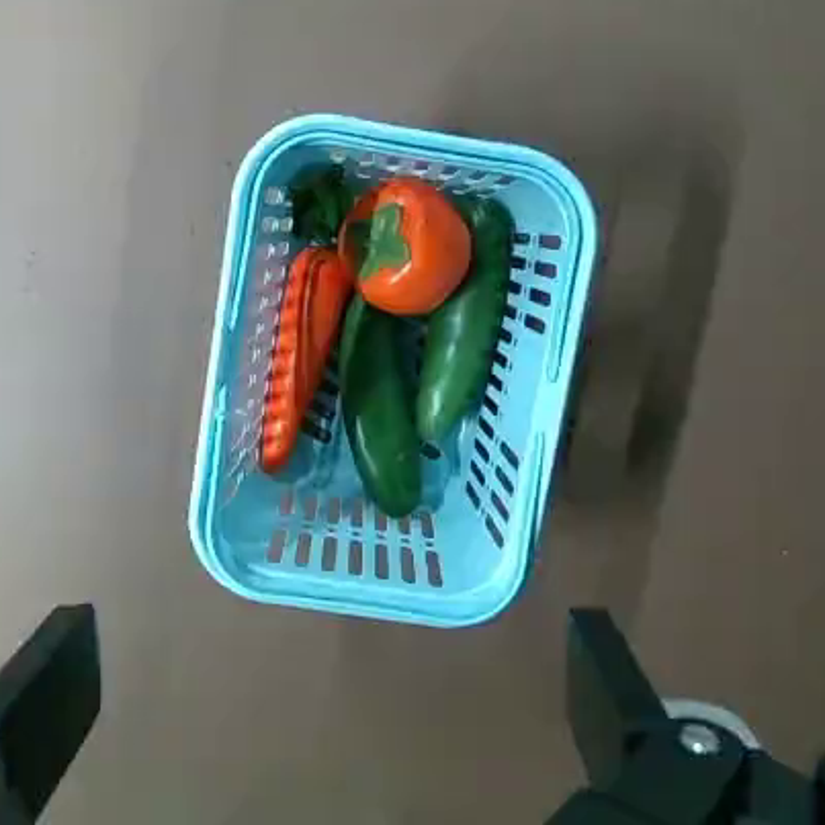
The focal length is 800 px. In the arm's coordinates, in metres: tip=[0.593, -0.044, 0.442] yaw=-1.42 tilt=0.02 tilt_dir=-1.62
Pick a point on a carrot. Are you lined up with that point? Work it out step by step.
Carrot: pixel (318, 293)
Going straight down, the gripper lands at: (357, 346)
Offset right in the picture ≈ -0.026 m
Offset up in the picture ≈ 0.037 m
Picture right, in the arm's axes = (cos(yaw), sin(yaw)) = (cos(-1.42), sin(-1.42)) = (0.150, -0.989)
Picture up, in the arm's axes = (-sin(yaw), cos(yaw)) = (0.989, 0.150)
Move = offset right * picture right + offset up * picture up = -0.026 * (0.150, -0.989) + 0.037 * (0.989, 0.150) = (0.033, 0.031) m
Goal = tip + move = (0.593, -0.044) + (0.033, 0.031) = (0.626, -0.013) m
Length of the move = sqrt(0.033^2 + 0.031^2) = 0.045 m
Lined up (within 0.02 m)? 0.045 >= 0.02, so no
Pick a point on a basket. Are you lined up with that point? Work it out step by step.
Basket: pixel (293, 537)
Going straight down, the gripper lands at: (357, 346)
Offset right in the picture ≈ -0.042 m
Offset up in the picture ≈ -0.118 m
Picture right, in the arm's axes = (cos(yaw), sin(yaw)) = (cos(-1.42), sin(-1.42)) = (0.150, -0.989)
Picture up, in the arm's axes = (-sin(yaw), cos(yaw)) = (0.989, 0.150)
Move = offset right * picture right + offset up * picture up = -0.042 * (0.150, -0.989) + (-0.118) * (0.989, 0.150) = (-0.123, 0.024) m
Goal = tip + move = (0.593, -0.044) + (-0.123, 0.024) = (0.470, -0.020) m
Length of the move = sqrt((-0.123)^2 + 0.024^2) = 0.125 m
Lined up (within 0.02 m)? 0.125 >= 0.02, so no
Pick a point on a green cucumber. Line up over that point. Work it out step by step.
Green cucumber: pixel (457, 342)
Going straight down, the gripper lands at: (357, 346)
Offset right in the picture ≈ 0.070 m
Offset up in the picture ≈ 0.002 m
Picture right, in the arm's axes = (cos(yaw), sin(yaw)) = (cos(-1.42), sin(-1.42)) = (0.150, -0.989)
Picture up, in the arm's axes = (-sin(yaw), cos(yaw)) = (0.989, 0.150)
Move = offset right * picture right + offset up * picture up = 0.070 * (0.150, -0.989) + 0.002 * (0.989, 0.150) = (0.012, -0.069) m
Goal = tip + move = (0.593, -0.044) + (0.012, -0.069) = (0.605, -0.113) m
Length of the move = sqrt(0.012^2 + (-0.069)^2) = 0.070 m
Lined up before moving (within 0.02 m)? 0.070 >= 0.02, so no
